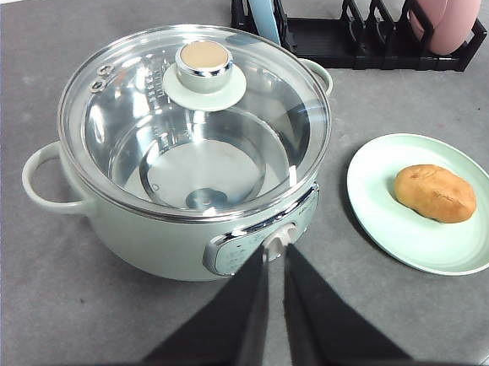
**Cutting the print down the middle and keeping only the left piece, would you still have most of the potato?**
no

**Suppose a camera move to centre the potato is too large. Which side of centre will the potato end up on, right or left?**
left

**If the photo were mistakenly rotated 180 degrees and then flipped top-to-bottom, which side of centre would the pale green plate at column 460, row 248 be on, right or left?**
left

